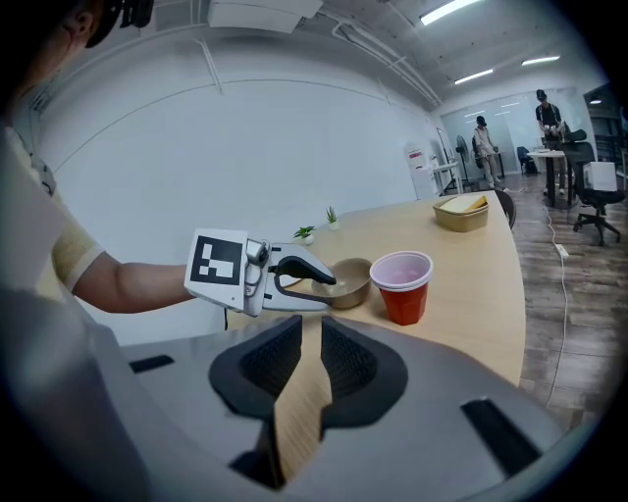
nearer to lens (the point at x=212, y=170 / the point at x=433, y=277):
the point at x=433, y=277
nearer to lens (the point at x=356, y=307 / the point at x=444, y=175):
the point at x=356, y=307
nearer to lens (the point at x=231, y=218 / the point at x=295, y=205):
the point at x=231, y=218
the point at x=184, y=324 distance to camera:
66 cm
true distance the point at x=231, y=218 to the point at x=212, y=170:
33 cm
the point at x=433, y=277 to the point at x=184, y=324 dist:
116 cm
